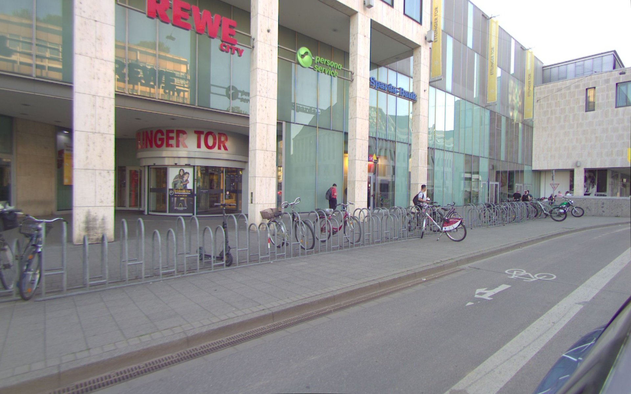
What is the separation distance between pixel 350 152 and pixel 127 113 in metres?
9.39

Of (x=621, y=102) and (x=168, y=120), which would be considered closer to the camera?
(x=168, y=120)

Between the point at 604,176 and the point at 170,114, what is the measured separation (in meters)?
45.7

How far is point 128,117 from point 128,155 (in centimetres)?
661

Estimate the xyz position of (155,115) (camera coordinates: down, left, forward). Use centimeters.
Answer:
(-305, 634, 1330)

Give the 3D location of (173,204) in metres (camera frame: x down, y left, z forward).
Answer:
(0.52, 6.70, 15.84)

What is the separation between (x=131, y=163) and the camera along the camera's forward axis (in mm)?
19384

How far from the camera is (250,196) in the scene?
11588mm

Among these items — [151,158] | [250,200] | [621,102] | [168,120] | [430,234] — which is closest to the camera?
[430,234]

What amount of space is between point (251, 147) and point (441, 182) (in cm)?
1875

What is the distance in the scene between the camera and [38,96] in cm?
1073

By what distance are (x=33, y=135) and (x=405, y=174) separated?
67.7ft

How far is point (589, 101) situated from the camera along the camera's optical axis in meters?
35.6

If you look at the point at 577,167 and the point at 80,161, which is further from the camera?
the point at 577,167

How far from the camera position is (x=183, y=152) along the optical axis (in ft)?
50.6

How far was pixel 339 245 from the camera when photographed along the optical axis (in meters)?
8.50

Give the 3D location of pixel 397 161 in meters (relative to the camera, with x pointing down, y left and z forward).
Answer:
(-2.10, -5.82, 21.94)

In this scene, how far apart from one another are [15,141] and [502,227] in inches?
807

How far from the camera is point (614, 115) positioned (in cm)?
3396

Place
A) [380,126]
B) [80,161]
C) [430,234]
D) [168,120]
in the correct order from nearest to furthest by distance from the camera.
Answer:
[80,161] → [430,234] → [168,120] → [380,126]

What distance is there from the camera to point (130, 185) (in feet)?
67.8

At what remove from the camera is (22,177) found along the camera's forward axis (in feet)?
46.5

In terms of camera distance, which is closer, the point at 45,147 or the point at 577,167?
the point at 45,147
